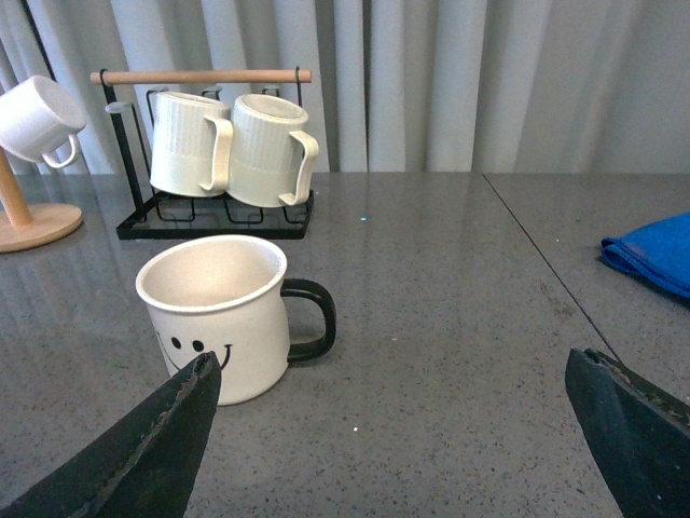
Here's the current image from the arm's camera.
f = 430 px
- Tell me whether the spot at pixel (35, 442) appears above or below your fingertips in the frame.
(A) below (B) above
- A
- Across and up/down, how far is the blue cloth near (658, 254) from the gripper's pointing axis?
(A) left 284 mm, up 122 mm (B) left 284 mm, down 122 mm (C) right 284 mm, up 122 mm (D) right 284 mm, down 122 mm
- D
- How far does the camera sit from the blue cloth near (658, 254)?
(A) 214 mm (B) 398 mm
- B
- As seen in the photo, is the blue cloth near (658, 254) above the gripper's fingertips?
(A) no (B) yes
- B
